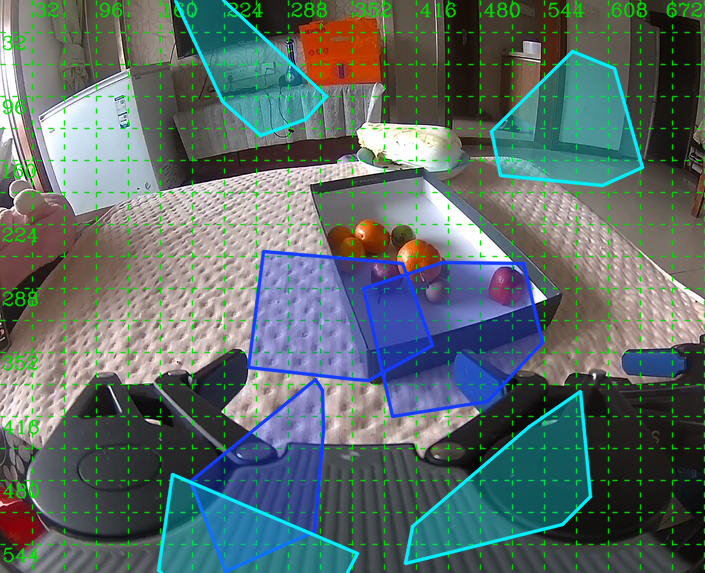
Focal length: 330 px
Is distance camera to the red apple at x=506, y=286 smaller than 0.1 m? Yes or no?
no
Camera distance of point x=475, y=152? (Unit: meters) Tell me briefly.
Along the camera's viewing axis, point x=475, y=152 is 2.21 m out.
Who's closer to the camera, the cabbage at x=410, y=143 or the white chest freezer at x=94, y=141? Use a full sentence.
From the camera's viewpoint, the closer of the cabbage at x=410, y=143 and the white chest freezer at x=94, y=141 is the cabbage.
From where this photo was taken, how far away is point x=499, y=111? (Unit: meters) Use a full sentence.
The estimated depth of point x=499, y=111 from the camera is 3.09 m.
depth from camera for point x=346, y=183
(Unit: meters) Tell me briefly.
The camera is separated from point x=346, y=183 by 0.46 m.
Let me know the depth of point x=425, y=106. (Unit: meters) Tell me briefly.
In camera coordinates, point x=425, y=106 has a depth of 2.01 m.
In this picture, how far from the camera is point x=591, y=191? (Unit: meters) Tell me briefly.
The distance from the camera to point x=591, y=191 is 1.69 m.
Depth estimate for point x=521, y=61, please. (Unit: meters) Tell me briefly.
The z-distance from the camera to point x=521, y=61 is 2.41 m.
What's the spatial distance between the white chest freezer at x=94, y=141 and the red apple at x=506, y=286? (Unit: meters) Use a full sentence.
The estimated distance from the red apple at x=506, y=286 to the white chest freezer at x=94, y=141 is 2.12 m.
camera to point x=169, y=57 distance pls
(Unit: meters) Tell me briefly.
From the lens, point x=169, y=57 is about 1.64 m away.
